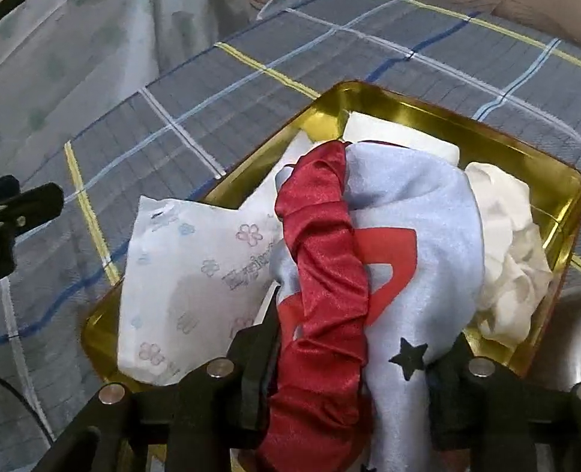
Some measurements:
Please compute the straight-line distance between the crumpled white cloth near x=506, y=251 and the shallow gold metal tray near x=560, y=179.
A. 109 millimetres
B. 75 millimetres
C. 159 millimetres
B.
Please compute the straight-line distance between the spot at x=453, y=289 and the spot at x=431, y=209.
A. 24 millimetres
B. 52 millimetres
A.
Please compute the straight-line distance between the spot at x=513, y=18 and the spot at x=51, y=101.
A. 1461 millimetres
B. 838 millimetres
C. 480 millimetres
B.
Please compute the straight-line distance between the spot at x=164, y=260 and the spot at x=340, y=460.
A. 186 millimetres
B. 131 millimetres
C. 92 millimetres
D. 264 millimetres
B.
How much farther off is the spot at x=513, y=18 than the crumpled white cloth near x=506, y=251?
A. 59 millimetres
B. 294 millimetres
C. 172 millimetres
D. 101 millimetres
C.
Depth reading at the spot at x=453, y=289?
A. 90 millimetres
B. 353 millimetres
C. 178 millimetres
A.
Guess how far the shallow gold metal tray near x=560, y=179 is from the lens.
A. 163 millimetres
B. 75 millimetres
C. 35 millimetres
A.
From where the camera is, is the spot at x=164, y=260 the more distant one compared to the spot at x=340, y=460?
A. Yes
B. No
A.
